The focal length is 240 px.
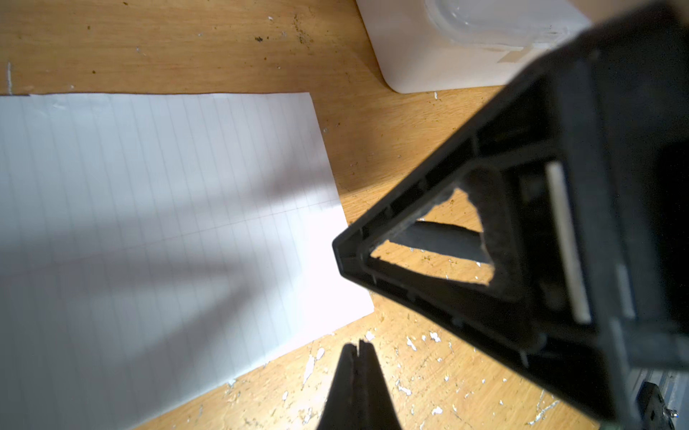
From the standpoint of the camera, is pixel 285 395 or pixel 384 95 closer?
pixel 285 395

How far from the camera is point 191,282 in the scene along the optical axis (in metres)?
0.13

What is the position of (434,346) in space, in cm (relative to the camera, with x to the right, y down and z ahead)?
(6.8, 9.8, 19.4)

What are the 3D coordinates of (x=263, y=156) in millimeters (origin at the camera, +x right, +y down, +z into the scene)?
(-56, -37, 158)

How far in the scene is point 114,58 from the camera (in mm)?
133

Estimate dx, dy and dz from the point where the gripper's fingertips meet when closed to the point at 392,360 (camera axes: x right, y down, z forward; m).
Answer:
(0.031, 0.048, 0.080)

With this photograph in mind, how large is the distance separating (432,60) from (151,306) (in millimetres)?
237

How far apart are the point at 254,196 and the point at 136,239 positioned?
0.06 m

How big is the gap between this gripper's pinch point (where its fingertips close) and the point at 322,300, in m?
0.07

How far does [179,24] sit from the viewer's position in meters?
0.15

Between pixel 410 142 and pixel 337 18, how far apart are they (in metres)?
0.12

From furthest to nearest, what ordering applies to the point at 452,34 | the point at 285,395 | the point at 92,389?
the point at 452,34
the point at 285,395
the point at 92,389

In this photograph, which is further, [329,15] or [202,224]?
[329,15]

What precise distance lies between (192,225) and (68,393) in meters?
0.08

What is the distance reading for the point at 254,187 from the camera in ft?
0.49

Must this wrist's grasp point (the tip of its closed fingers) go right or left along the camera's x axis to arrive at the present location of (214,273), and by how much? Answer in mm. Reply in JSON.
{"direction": "left", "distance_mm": 75}

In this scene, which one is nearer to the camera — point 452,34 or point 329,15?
point 452,34

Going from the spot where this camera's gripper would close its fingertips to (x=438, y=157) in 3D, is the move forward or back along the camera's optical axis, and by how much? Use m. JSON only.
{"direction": "back", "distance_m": 0.030}

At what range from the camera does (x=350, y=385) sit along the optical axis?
0.232 ft

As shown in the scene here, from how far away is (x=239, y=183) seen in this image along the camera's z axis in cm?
14.8

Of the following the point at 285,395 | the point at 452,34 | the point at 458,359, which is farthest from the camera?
the point at 458,359

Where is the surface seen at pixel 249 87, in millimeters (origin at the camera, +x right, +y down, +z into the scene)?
(-68, -81, 164)

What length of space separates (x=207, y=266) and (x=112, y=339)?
4.7cm

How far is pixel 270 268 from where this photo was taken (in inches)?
5.79

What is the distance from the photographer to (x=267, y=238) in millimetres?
149

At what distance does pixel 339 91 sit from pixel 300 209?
0.331 feet

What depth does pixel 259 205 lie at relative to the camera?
0.15 metres
